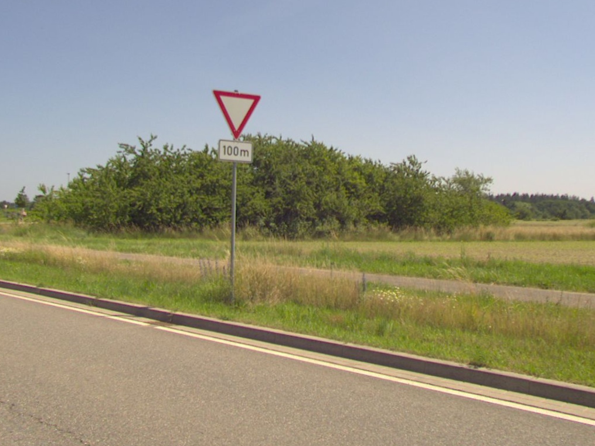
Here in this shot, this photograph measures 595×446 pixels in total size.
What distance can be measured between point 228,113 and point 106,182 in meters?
33.3

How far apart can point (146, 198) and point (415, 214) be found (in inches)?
882

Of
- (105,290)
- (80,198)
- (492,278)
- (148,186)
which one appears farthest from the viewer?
(148,186)

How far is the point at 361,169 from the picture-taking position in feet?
176

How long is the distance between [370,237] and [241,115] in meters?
38.4

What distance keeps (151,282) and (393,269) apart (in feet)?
22.6

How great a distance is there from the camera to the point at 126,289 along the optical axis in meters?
11.0

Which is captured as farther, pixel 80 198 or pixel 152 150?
pixel 152 150

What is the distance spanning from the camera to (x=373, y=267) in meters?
16.3

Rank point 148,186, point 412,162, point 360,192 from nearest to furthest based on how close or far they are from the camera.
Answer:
point 148,186 → point 360,192 → point 412,162

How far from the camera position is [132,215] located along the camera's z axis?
131ft

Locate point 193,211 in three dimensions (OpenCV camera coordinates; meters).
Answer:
(-7.36, -0.78, 40.99)

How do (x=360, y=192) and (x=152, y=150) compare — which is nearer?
(x=152, y=150)

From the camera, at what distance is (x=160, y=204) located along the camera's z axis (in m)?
40.0

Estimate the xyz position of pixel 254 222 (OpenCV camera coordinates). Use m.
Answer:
(-3.17, -0.06, 42.79)

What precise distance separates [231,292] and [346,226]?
113ft

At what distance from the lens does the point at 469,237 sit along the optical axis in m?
48.0

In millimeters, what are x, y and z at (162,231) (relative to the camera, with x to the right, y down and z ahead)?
(-9502, 579, 40642)

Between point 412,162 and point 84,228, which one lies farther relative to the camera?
point 412,162

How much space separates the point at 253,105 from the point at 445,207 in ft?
156

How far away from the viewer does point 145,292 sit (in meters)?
10.6

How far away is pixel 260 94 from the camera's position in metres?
9.21

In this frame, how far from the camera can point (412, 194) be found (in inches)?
1973
